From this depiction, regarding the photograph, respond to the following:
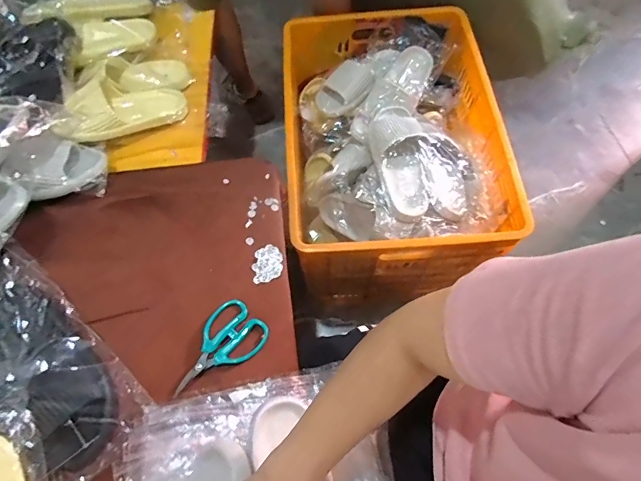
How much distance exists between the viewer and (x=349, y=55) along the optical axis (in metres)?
1.083

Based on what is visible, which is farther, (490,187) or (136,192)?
(490,187)

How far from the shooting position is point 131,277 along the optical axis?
598mm

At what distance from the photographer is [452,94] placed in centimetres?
100.7

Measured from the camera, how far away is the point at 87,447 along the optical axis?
1.627ft

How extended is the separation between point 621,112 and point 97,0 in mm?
1677

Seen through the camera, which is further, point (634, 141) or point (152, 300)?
point (634, 141)

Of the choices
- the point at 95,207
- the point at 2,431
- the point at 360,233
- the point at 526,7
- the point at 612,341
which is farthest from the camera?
the point at 526,7

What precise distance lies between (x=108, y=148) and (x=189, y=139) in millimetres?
156

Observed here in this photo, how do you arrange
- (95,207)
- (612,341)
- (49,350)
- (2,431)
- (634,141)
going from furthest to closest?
1. (634,141)
2. (95,207)
3. (49,350)
4. (2,431)
5. (612,341)

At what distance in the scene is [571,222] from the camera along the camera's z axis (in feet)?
3.928

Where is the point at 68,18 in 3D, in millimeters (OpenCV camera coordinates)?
(-556, -491, 851)

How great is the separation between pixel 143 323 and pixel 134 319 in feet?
0.050

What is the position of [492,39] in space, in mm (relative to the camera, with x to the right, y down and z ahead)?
(504, -589, 1127)

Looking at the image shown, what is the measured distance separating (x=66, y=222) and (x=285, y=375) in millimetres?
448

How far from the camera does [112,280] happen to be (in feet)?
1.945

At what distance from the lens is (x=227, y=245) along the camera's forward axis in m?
0.622

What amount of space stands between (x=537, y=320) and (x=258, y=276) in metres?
0.450

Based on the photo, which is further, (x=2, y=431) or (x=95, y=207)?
(x=95, y=207)

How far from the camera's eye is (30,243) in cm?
62.6

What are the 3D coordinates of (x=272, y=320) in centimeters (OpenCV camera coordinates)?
(-7.1, 11.9, 56.9)

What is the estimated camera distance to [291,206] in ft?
2.550

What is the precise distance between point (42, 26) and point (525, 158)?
1.342 meters
